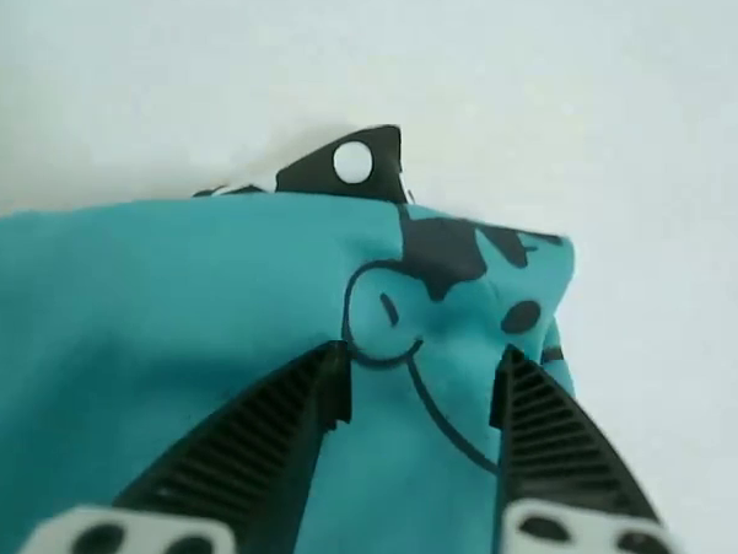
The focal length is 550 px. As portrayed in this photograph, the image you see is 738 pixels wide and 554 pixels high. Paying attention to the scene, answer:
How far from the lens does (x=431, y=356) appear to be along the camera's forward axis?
146mm

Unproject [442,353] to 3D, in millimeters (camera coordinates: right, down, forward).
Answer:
(20, 20, 146)

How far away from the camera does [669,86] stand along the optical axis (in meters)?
0.192

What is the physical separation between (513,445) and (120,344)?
0.094 meters

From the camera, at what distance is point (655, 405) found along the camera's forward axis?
0.182 metres

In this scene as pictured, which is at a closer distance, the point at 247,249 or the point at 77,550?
the point at 77,550

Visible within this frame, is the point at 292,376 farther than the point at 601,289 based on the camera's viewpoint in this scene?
No

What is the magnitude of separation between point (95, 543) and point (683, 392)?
0.587 ft

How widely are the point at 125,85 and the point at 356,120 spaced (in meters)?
0.070

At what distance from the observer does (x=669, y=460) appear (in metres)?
0.181

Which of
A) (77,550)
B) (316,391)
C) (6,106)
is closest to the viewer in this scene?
(77,550)

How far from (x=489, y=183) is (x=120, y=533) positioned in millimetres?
144

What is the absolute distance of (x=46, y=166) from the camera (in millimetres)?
164

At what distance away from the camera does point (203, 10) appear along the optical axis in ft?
0.569

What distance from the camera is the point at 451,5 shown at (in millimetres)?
184

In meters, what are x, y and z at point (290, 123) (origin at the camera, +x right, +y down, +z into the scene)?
(-0.025, -0.048, 0.174)

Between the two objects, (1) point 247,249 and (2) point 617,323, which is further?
(2) point 617,323

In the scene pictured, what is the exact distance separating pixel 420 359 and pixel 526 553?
0.076 m

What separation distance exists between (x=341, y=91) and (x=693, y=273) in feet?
0.436

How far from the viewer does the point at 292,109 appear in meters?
0.175

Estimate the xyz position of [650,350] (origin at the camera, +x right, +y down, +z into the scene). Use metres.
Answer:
(0.094, 0.025, 0.183)

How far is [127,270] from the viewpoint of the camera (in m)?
0.133

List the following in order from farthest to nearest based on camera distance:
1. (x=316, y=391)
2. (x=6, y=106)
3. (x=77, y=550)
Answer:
1. (x=6, y=106)
2. (x=316, y=391)
3. (x=77, y=550)
